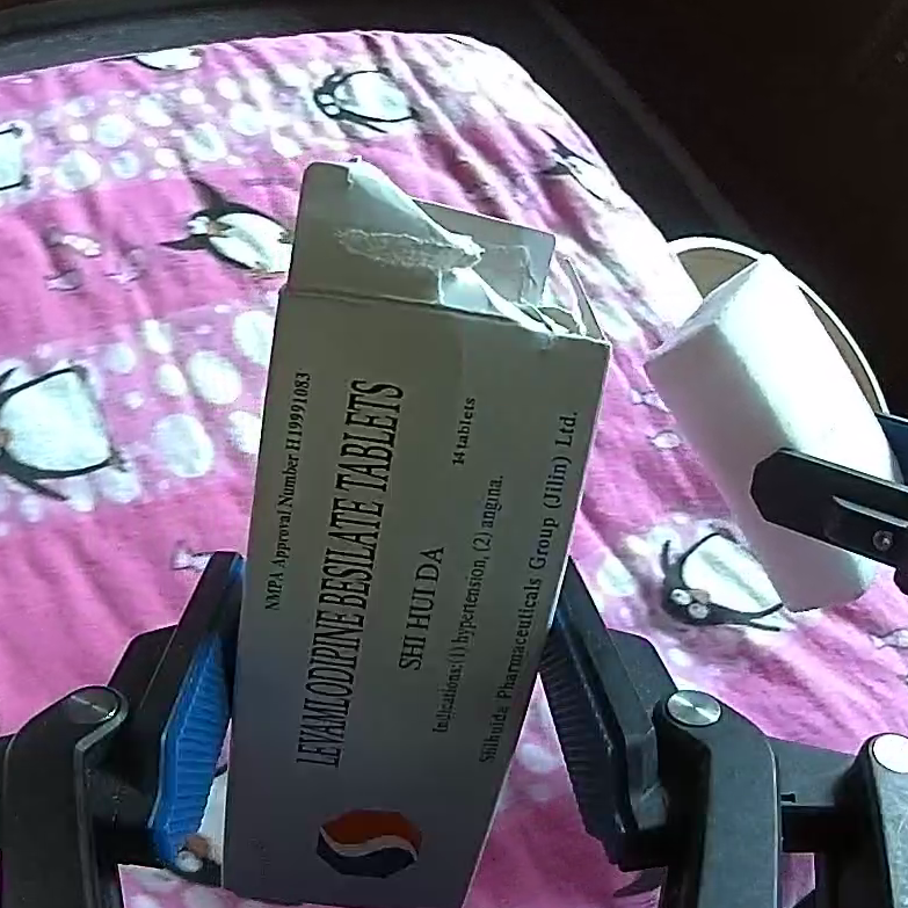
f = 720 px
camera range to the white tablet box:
98 mm
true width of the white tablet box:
45 mm
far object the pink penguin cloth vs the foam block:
the pink penguin cloth
